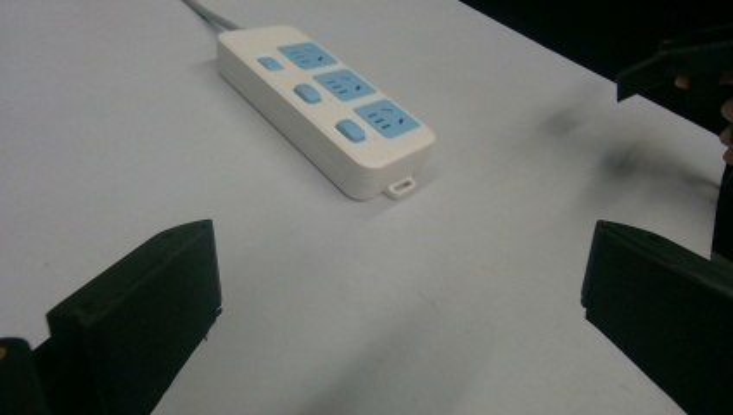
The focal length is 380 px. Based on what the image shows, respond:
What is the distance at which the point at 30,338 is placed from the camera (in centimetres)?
13.7

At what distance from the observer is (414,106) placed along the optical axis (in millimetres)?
323

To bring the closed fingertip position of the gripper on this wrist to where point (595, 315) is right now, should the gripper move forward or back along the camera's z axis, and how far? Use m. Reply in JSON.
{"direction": "back", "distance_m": 0.029}

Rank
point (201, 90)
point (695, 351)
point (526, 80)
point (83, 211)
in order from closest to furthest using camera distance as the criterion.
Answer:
point (695, 351)
point (83, 211)
point (201, 90)
point (526, 80)

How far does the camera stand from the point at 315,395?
15.1cm

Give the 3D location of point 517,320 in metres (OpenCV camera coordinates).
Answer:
(0.081, 0.060, 0.200)

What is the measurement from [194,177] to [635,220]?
0.32 m

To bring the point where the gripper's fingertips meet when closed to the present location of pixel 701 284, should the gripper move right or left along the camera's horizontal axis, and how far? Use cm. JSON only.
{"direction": "right", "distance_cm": 4.7}

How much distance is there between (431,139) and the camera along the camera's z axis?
0.795ft

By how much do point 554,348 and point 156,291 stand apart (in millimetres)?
195

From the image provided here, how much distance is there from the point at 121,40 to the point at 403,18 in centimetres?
30.8

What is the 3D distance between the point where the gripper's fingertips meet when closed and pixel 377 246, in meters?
0.10

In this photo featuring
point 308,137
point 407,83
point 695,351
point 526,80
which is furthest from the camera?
point 526,80

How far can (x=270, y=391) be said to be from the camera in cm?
14.8

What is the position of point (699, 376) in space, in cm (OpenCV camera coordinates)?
(5.7, 2.9, 6.4)

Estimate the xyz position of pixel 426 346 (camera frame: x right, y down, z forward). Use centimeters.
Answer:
(2.8, 6.6, 17.7)

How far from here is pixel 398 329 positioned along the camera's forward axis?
179 millimetres

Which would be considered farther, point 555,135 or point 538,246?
point 555,135

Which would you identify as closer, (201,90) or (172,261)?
(172,261)

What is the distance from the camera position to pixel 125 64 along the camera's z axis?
26.2 cm

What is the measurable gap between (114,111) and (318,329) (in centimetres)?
18.5

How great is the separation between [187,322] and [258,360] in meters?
0.09

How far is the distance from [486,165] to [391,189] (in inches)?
3.88

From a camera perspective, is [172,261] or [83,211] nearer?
[172,261]

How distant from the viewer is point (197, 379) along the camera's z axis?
144 millimetres

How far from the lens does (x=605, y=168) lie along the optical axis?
1.101 feet

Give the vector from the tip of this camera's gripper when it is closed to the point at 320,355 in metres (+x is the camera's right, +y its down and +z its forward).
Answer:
(-0.029, 0.056, 0.048)
